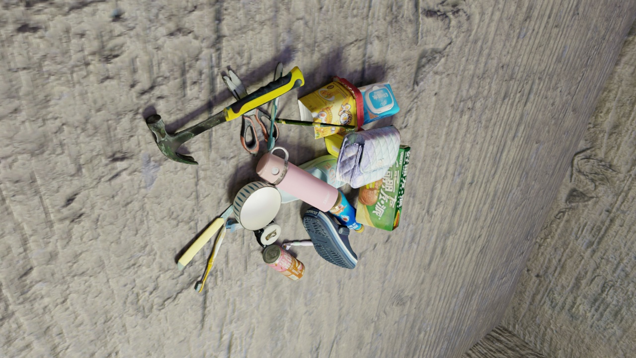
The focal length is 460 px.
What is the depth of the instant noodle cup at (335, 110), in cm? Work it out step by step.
Edge pixels: (298, 106), (363, 106)
Actual span parallel to the image plane ≈ 15.0 cm
Span in the image = 363 - 298 = 65 px
Depth = focal length × actual span / span in the image = 460 × 15.0 / 65 = 106.2 cm
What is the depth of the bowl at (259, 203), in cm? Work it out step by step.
Edge pixels: (254, 181), (254, 230)
Actual span parallel to the image plane ≈ 11.5 cm
Span in the image = 230 - 181 = 49 px
Depth = focal length × actual span / span in the image = 460 × 11.5 / 49 = 108.0 cm
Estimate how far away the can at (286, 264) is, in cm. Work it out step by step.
Edge pixels: (263, 248), (302, 274)
Actual span parallel to the image plane ≈ 12.9 cm
Span in the image = √((302 - 263)² + (274 - 248)²) = 47 px
Depth = focal length × actual span / span in the image = 460 × 12.9 / 47 = 126.3 cm
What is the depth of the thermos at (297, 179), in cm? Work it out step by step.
Edge pixels: (262, 156), (332, 208)
Actual span parallel to the image plane ≈ 20.4 cm
Span in the image = √((332 - 262)² + (208 - 156)²) = 87 px
Depth = focal length × actual span / span in the image = 460 × 20.4 / 87 = 107.9 cm
